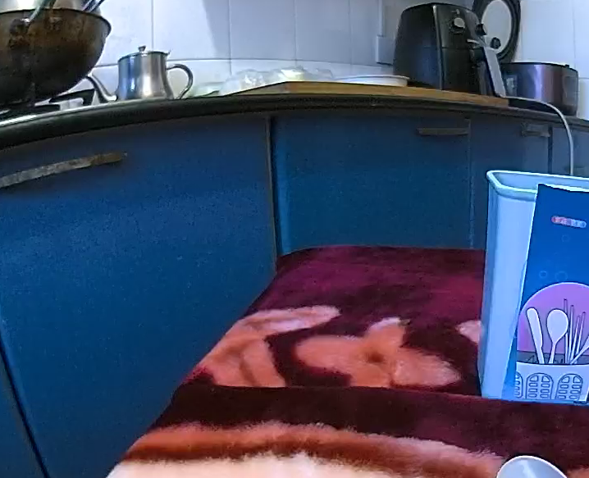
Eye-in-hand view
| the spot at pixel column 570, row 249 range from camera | 0.205 m |
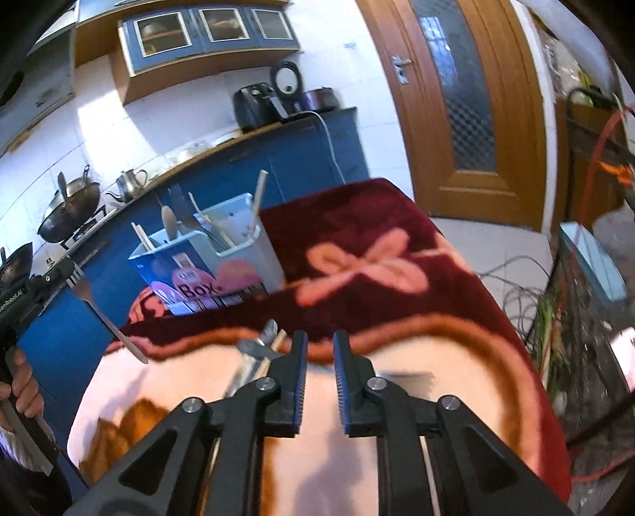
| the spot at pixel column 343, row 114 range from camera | 1.205 m |
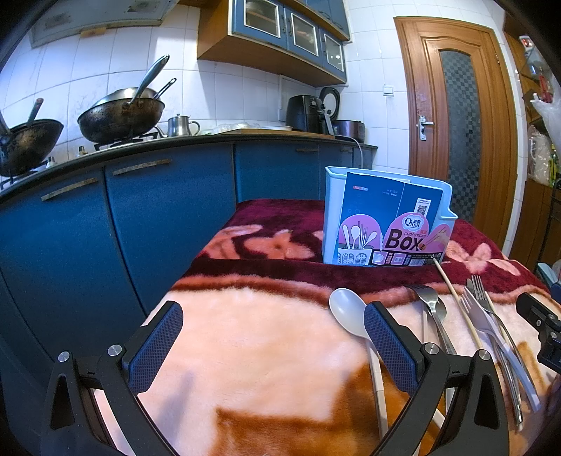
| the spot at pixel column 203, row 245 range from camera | 0.620 m |
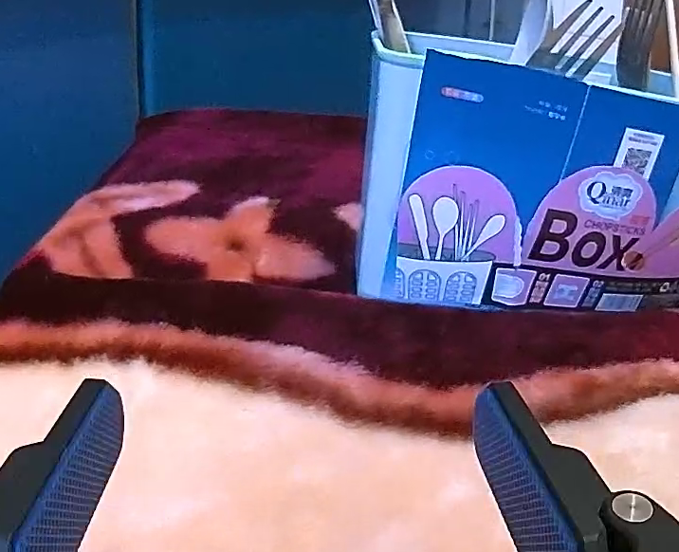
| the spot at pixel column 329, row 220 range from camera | 0.340 m |
